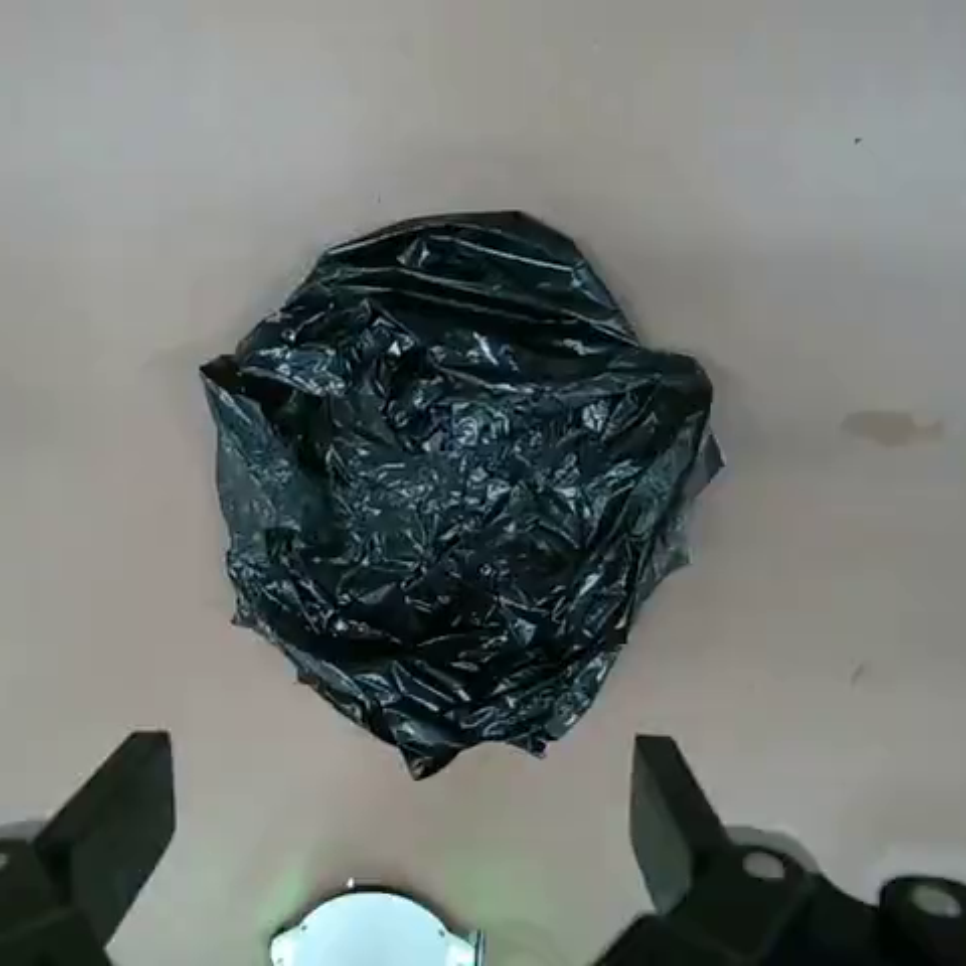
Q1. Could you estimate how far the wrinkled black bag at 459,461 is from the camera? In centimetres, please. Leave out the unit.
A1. 54.8

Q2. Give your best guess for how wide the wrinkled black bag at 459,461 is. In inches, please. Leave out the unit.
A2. 12.8

